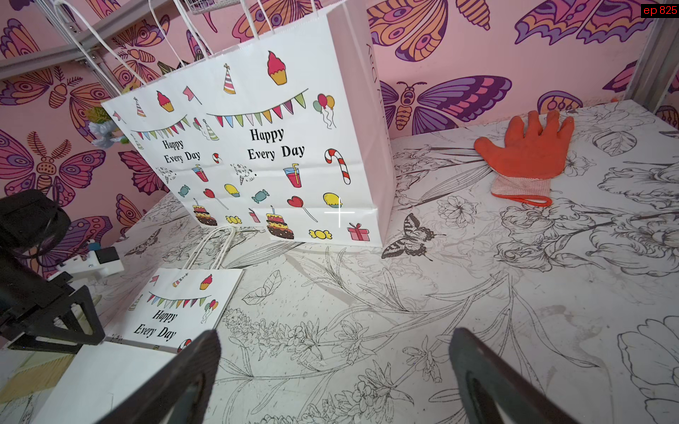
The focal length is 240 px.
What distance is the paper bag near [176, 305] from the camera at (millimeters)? 392 mm.
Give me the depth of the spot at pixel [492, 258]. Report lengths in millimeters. 290 mm.
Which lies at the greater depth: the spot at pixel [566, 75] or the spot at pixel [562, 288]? The spot at pixel [566, 75].
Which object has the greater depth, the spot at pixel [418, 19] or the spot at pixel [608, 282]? The spot at pixel [418, 19].
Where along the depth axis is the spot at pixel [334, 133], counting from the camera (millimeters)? 252 mm.
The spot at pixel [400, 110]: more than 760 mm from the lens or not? No.
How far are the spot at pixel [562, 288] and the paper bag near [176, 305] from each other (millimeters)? 520 mm.
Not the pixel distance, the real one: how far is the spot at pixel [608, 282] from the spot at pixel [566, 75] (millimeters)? 393 mm.
